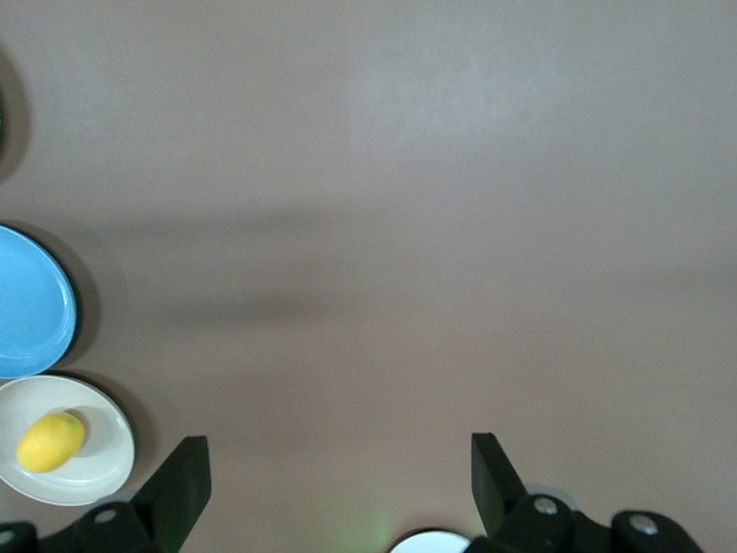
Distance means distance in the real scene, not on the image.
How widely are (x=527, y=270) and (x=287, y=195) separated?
0.295m

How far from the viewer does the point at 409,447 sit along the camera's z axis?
599 mm

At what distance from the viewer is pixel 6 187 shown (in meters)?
0.509

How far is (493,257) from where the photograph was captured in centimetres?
52.5

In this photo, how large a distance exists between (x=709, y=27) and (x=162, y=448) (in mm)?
814

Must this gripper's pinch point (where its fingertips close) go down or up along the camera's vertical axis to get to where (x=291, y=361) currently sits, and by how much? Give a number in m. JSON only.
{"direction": "down", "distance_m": 0.045}

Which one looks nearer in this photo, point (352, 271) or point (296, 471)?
point (352, 271)

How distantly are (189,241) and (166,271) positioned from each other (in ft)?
0.160

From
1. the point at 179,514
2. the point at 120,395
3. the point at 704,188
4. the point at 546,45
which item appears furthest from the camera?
the point at 120,395

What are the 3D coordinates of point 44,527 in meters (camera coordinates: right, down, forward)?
(-0.466, 0.355, 0.631)

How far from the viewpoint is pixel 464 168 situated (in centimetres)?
49.7

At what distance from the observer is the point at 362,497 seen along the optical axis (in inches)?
24.51

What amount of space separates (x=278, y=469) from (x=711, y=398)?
1.908ft

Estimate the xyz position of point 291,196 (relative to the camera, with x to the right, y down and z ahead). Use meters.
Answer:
(-0.090, -0.093, 0.508)

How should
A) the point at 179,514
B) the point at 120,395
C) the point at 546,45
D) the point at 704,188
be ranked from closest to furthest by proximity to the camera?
the point at 179,514, the point at 546,45, the point at 704,188, the point at 120,395

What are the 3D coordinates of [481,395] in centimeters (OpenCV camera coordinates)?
(14.3, 15.2, 57.6)

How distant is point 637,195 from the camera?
0.503m

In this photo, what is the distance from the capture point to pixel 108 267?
534 mm

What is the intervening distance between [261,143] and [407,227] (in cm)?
18.8

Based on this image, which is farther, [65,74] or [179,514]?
[65,74]

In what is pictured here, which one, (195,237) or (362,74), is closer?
(362,74)

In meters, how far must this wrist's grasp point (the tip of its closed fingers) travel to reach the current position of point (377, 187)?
0.377

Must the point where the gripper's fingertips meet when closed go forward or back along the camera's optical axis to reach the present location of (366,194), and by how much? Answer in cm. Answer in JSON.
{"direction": "forward", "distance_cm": 34.3}

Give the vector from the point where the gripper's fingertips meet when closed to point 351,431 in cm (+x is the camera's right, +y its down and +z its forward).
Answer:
(-1.5, 14.4, 42.9)

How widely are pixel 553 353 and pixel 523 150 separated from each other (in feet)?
0.829

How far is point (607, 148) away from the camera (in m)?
0.489

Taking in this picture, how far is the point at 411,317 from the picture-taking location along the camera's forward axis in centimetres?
54.8
